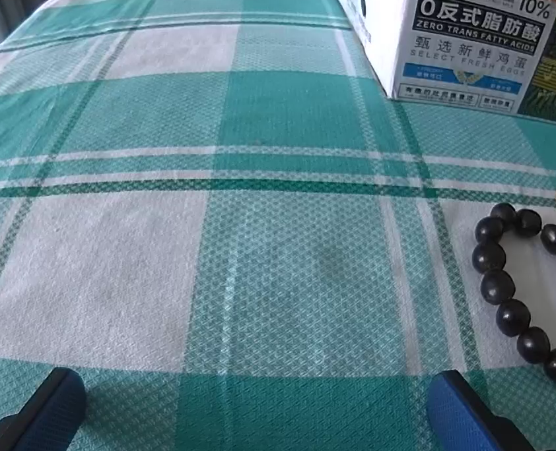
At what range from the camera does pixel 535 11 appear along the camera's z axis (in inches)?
6.34

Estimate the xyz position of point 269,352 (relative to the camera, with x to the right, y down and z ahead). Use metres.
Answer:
(-0.002, 0.038, 0.117)

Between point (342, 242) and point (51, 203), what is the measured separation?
0.393 ft

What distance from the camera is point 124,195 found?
0.16 m

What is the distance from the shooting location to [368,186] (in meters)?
0.17

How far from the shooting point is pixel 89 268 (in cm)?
13.3

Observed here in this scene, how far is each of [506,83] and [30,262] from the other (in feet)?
0.83

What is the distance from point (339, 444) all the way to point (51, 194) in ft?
0.49

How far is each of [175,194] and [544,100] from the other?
22.1 centimetres

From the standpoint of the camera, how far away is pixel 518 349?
0.376 feet

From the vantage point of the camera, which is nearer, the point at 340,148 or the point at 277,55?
the point at 340,148

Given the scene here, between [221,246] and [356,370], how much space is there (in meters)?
0.06

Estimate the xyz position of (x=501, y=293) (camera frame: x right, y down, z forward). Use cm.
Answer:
(7.6, 2.2, 12.3)

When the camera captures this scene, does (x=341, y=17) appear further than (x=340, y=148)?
Yes

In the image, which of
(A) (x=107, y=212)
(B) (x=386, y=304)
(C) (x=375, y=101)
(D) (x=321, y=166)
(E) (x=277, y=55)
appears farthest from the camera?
(E) (x=277, y=55)

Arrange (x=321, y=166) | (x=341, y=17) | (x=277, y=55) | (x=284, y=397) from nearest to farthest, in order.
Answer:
(x=284, y=397) → (x=321, y=166) → (x=277, y=55) → (x=341, y=17)

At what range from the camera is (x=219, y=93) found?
0.21 m

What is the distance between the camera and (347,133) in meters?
0.19

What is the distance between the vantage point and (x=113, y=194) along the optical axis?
15.7cm

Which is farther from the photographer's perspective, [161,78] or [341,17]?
[341,17]

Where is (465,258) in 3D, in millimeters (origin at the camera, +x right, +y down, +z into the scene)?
(72, 11, 144)

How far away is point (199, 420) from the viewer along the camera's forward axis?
102 millimetres

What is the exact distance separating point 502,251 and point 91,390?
0.15 m
